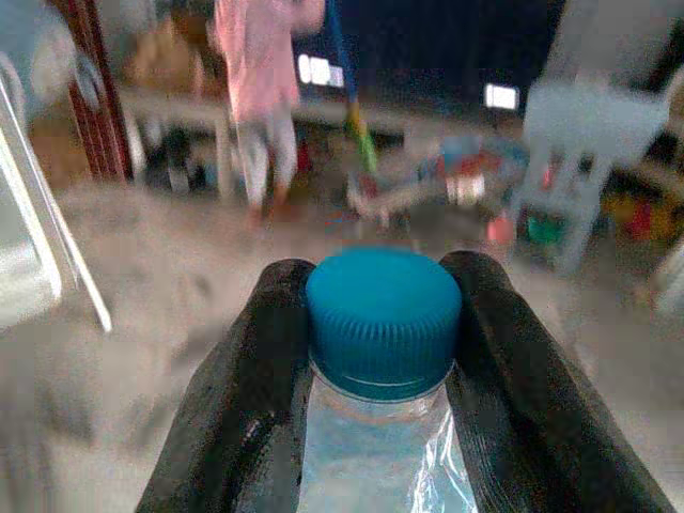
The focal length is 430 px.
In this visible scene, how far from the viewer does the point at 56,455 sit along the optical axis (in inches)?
34.48

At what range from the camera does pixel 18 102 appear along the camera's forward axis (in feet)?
2.824

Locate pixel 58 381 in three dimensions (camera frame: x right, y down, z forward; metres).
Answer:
(-0.661, 0.302, 1.003)

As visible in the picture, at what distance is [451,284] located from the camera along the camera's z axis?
3.10 inches

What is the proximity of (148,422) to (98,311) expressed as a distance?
0.354 m

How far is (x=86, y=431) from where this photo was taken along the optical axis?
915 mm

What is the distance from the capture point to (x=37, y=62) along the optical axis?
2.978 feet

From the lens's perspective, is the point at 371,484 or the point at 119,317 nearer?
the point at 371,484

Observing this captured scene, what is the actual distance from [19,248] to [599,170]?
4.871 feet

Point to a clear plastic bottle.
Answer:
[369,455]

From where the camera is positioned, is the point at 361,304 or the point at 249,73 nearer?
the point at 361,304

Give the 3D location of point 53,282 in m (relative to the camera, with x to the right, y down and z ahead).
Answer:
(-0.556, 0.061, 0.832)

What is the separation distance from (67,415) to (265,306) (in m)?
1.105

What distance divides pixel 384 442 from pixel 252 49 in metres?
1.389

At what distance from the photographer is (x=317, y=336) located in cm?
7.5

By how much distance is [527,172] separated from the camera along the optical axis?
1.404 meters

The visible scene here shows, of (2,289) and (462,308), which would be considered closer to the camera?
(462,308)

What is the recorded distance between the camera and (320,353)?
7.6cm
